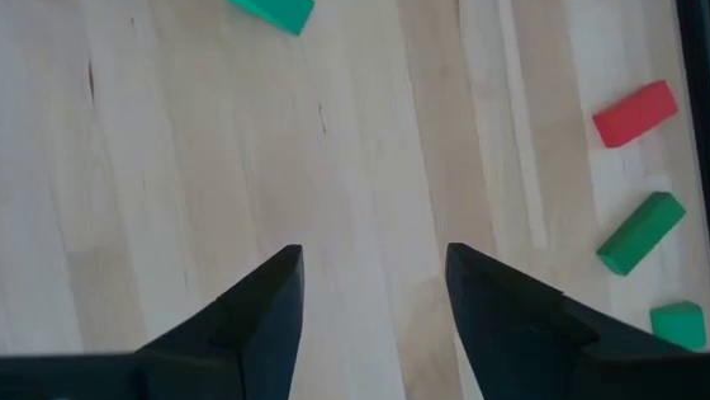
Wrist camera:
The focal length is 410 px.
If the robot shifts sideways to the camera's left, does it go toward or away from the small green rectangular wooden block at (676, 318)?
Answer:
Away from.
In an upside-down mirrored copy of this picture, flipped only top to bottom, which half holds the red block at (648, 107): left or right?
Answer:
Right.
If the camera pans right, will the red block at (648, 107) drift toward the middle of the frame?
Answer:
Yes.
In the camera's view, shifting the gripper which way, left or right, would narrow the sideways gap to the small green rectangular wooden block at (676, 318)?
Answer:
Right.
